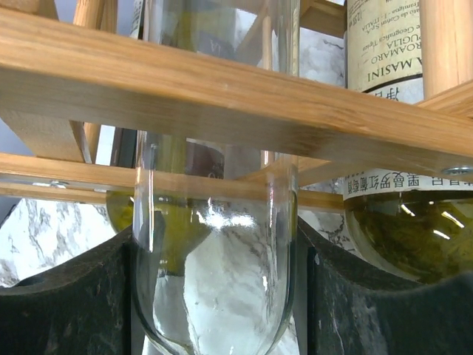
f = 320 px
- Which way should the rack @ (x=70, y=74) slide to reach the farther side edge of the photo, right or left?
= right
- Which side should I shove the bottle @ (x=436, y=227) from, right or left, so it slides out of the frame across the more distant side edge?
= right
